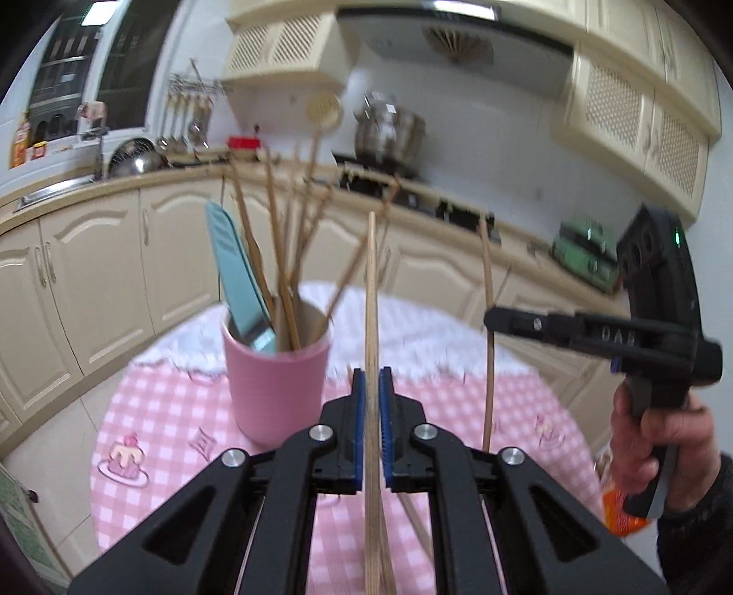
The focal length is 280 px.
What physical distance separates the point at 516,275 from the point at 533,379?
473 mm

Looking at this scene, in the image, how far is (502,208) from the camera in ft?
3.934

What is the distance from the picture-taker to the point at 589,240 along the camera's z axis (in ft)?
2.426

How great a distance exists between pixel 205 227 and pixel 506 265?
1.235 meters

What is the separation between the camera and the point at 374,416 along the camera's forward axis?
4.42 inches

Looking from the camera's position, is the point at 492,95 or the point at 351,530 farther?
the point at 492,95

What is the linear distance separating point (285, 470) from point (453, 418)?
269mm

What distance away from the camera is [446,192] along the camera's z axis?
128.5 centimetres

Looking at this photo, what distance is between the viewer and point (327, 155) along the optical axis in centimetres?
143.9

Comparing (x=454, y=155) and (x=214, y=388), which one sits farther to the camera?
(x=454, y=155)

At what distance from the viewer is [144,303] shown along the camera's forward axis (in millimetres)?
925

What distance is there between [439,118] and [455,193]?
15.75 inches

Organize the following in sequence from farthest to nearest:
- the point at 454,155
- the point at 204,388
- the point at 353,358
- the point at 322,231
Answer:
1. the point at 454,155
2. the point at 322,231
3. the point at 353,358
4. the point at 204,388

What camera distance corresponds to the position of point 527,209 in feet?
3.764

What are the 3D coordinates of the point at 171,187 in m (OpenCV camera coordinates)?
(-0.784, -0.469, 0.839)

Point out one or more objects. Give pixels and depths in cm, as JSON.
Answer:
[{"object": "pink-checked table", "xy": [151, 411], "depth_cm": 19.4}, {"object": "chopstick", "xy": [372, 292], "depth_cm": 15.9}, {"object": "pink cup", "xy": [274, 389], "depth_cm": 17.5}, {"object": "teal utensil", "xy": [237, 275], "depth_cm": 19.2}]

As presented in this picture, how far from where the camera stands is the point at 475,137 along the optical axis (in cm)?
111.5

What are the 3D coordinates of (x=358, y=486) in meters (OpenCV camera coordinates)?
(-0.003, 0.051, 0.068)
